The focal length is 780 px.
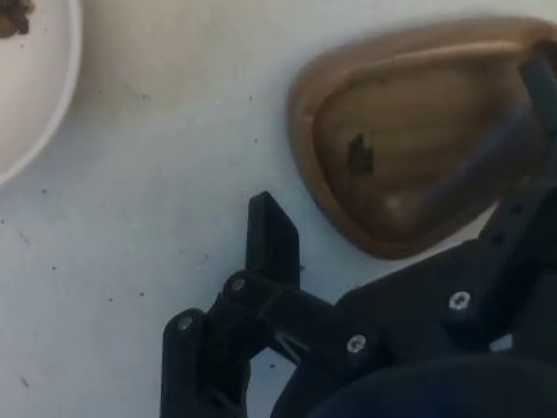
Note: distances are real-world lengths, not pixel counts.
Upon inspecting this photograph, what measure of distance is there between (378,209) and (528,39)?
72 mm

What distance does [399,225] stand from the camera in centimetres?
27.3

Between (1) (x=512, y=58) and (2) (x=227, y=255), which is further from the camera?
(2) (x=227, y=255)

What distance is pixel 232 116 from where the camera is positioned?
0.881 ft

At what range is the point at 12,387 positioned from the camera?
32.6 centimetres

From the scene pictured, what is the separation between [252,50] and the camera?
258 millimetres

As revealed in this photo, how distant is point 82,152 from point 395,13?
0.116 m

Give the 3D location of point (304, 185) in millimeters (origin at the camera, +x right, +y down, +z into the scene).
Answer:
(9, -8, 280)

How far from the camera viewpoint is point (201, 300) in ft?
0.998

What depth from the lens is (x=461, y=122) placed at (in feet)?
0.865

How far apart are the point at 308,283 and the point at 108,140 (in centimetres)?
9.1

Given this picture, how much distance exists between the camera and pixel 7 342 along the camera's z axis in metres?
0.316

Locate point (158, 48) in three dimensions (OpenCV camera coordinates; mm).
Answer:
(-39, -52, 258)

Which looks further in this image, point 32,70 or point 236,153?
point 236,153

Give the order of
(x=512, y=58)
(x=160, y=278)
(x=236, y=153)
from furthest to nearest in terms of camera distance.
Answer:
(x=160, y=278)
(x=236, y=153)
(x=512, y=58)

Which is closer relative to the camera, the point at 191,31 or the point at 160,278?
the point at 191,31

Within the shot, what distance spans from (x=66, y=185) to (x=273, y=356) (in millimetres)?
106

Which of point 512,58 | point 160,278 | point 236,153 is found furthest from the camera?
point 160,278

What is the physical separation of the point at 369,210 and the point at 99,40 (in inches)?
4.14

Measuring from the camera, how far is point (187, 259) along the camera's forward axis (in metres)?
0.296

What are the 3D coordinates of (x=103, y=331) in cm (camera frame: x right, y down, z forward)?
(-7.0, 4.9, 31.2)

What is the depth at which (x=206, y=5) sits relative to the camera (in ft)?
0.826

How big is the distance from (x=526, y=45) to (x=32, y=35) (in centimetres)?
15.2
